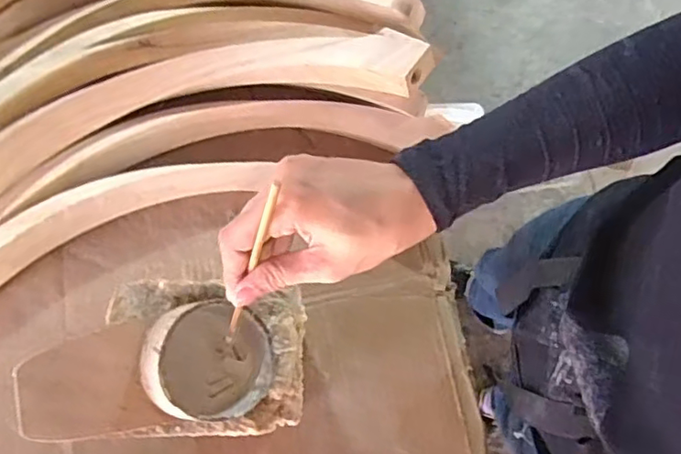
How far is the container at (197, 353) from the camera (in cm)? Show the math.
Opposite edges: (139, 360), (271, 360)
Physical size ≈ 9.5 cm
Size in pixels = 271 − 139 = 132 px
Focal length ≈ 600 px
Distance from the camera = focal length × physical size ÷ size in pixels = 600 × 9.5 ÷ 132 = 43.2 cm
